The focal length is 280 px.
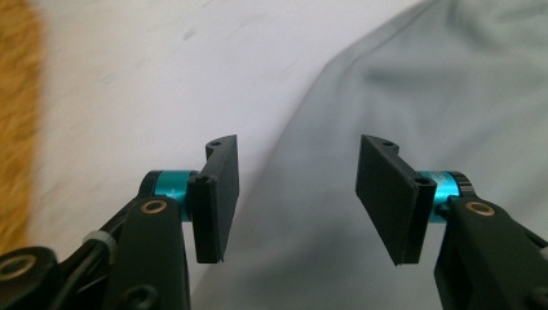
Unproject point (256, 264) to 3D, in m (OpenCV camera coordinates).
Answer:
(-0.008, 0.050, 0.127)

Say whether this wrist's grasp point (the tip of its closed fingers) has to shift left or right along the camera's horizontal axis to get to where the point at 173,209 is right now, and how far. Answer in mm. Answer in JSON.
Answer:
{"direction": "left", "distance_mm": 34}

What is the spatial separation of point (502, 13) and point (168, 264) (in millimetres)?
248

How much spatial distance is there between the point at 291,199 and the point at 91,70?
0.157 m

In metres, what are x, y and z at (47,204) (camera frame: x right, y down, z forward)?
(-0.118, 0.026, 0.144)

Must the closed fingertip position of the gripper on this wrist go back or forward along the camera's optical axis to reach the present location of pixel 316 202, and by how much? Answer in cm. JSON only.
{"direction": "forward", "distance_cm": 2.7}

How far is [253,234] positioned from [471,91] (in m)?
0.148

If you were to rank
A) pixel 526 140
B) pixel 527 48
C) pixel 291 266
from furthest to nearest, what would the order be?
pixel 527 48, pixel 526 140, pixel 291 266

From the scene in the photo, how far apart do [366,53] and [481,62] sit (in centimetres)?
6.9

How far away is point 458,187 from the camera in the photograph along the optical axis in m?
0.080

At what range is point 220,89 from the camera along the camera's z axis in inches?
6.75

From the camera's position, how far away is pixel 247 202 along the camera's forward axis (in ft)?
0.460

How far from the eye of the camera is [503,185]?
137 millimetres

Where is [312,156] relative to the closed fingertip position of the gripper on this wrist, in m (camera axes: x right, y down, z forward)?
(0.010, -0.001, 0.038)

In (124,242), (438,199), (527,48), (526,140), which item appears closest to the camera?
(124,242)

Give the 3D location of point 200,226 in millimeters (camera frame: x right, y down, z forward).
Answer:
(-21, 20, 79)

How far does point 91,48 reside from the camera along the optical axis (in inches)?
7.59

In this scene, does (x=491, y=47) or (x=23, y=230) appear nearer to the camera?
(x=23, y=230)

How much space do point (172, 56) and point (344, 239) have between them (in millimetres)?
155

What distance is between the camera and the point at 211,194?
7.6 centimetres

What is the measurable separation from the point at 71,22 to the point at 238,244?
0.206m

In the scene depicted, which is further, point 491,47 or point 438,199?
point 491,47

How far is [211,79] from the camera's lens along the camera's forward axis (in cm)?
17.5

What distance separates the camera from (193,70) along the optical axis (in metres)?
0.179

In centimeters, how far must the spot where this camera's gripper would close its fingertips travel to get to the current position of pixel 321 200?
3.6

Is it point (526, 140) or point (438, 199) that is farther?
point (526, 140)

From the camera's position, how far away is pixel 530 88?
161mm
